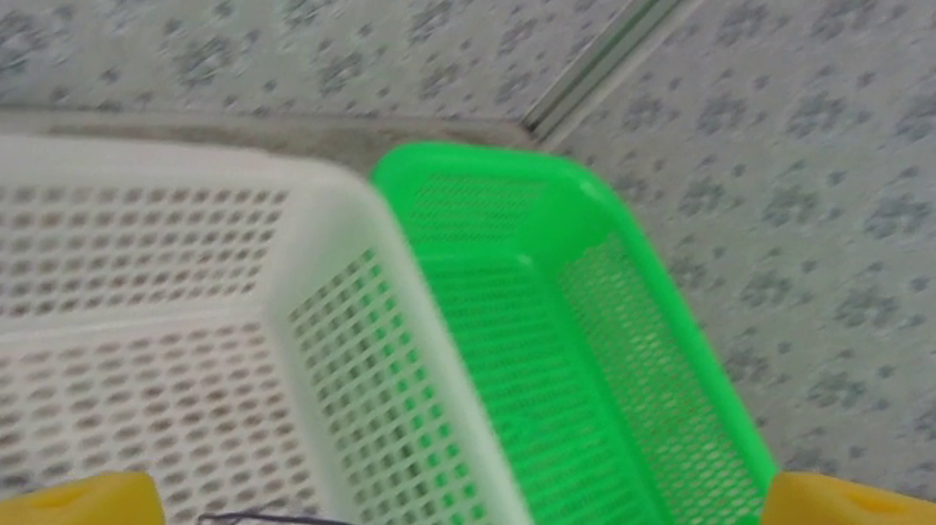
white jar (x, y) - No white jar in view
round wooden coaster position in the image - Not in frame
remaining gripper advance to the white basket seen at [337, 310] - 234 mm
